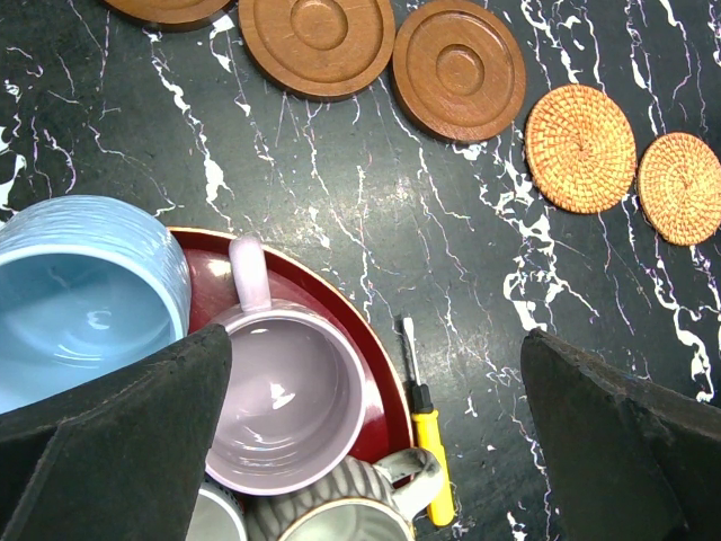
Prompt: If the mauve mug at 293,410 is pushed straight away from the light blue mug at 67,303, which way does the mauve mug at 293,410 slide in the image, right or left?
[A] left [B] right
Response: B

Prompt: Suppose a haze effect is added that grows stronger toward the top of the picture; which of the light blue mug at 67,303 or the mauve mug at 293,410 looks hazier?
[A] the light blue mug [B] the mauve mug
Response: A

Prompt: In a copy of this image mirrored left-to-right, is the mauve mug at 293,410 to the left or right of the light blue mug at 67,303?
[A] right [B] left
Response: B

